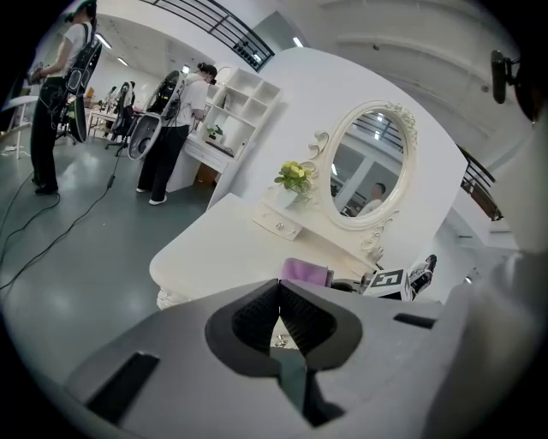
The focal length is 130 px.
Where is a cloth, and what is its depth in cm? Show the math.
Position in the image: (305, 272)
Edges: (281, 267), (329, 275)
Apparent size = √((329 − 281)² + (275 − 267)²) = 49 px
Physical size ≈ 10.9 cm
Distance from the camera = focal length × physical size / apparent size = 130 × 10.9 / 49 = 28.9 cm
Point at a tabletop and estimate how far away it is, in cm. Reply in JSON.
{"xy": [223, 249], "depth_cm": 25.8}
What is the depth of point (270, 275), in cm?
27.1
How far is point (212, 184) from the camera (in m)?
2.390
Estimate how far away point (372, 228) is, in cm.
61.3
